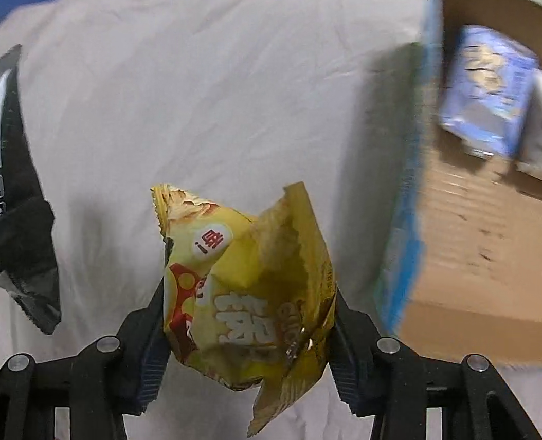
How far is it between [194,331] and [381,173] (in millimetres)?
196

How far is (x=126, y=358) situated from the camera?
0.072 metres

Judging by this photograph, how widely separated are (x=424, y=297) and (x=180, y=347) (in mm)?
200

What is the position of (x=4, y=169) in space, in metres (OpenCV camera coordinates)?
(-0.121, -0.021, 0.106)

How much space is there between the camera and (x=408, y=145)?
231 mm

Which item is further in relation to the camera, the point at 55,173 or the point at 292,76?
the point at 55,173

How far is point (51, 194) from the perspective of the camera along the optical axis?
0.294 metres

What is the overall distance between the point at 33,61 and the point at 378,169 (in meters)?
0.458

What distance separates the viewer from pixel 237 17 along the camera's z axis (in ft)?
0.852

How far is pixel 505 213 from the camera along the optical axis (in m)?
0.212

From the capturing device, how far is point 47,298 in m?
0.147

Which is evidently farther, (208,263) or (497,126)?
(497,126)

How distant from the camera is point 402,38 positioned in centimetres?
23.1

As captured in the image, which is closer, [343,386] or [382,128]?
[343,386]

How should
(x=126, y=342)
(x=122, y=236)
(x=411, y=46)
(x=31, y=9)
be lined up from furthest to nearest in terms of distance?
(x=31, y=9)
(x=122, y=236)
(x=411, y=46)
(x=126, y=342)

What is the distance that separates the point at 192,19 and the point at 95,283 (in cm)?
28.7

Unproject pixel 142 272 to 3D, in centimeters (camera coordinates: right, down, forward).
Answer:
(-11.6, 4.9, 27.0)

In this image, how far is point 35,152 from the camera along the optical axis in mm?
302

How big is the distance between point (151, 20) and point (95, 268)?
0.893 ft

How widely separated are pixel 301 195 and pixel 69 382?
0.077 meters

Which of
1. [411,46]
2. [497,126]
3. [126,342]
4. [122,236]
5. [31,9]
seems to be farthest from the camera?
[31,9]

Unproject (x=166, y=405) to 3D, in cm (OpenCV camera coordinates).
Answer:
(-9.8, 18.4, 26.0)

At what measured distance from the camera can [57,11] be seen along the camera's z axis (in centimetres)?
30.7
